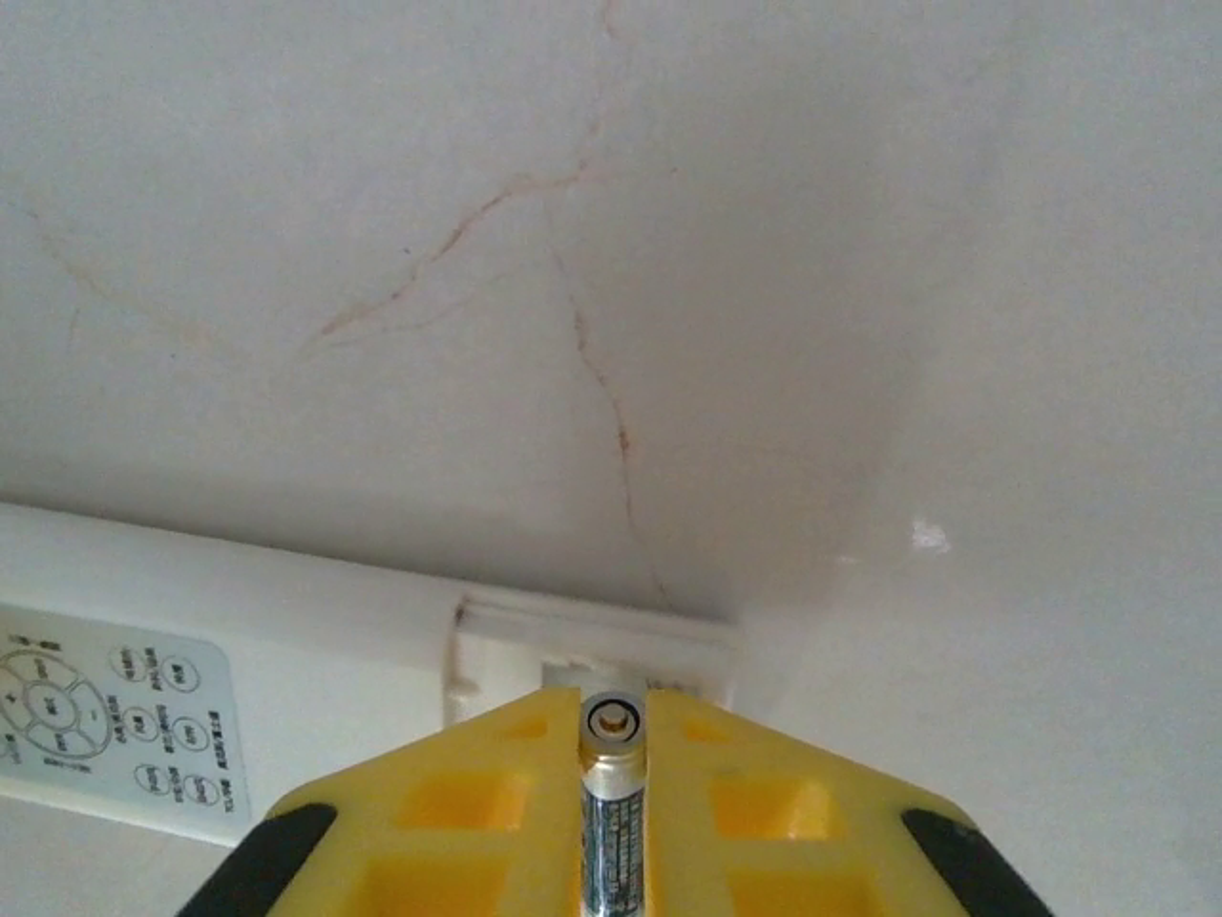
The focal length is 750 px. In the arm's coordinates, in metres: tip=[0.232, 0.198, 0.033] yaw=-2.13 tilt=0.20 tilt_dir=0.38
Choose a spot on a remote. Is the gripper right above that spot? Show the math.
Remote: pixel (287, 640)
Where the gripper would land: (627, 689)
Gap right in the picture ≈ -0.045 m
Gap up in the picture ≈ 0.006 m
Picture right, in the arm's axes = (cos(yaw), sin(yaw)) = (cos(-2.13), sin(-2.13)) = (-0.531, -0.848)
Picture up, in the arm's axes = (-sin(yaw), cos(yaw)) = (0.848, -0.531)
Move = gap right × picture right + gap up × picture up = -0.045 × (-0.531, -0.848) + 0.006 × (0.848, -0.531) = (0.029, 0.035) m
Goal = tip + move = (0.232, 0.198) + (0.029, 0.035) = (0.261, 0.233) m
Length of the move = √(0.029² + 0.035²) = 0.045 m
Lined up (within 0.02 m)? 0.045 ≥ 0.02, so no
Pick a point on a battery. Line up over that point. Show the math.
Battery: pixel (611, 812)
Where the gripper would land: (627, 689)
Gap right in the picture ≈ 0.001 m
Gap up in the picture ≈ -0.008 m
Picture right, in the arm's axes = (cos(yaw), sin(yaw)) = (cos(-2.13), sin(-2.13)) = (-0.531, -0.848)
Picture up, in the arm's axes = (-sin(yaw), cos(yaw)) = (0.848, -0.531)
Move = gap right × picture right + gap up × picture up = 0.001 × (-0.531, -0.848) + (-0.008) × (0.848, -0.531) = (-0.007, 0.003) m
Goal = tip + move = (0.232, 0.198) + (-0.007, 0.003) = (0.225, 0.201) m
Length of the move = √((-0.007)² + 0.003²) = 0.008 m
Lined up to begin with (within 0.02 m)? 0.008 < 0.02, so yes
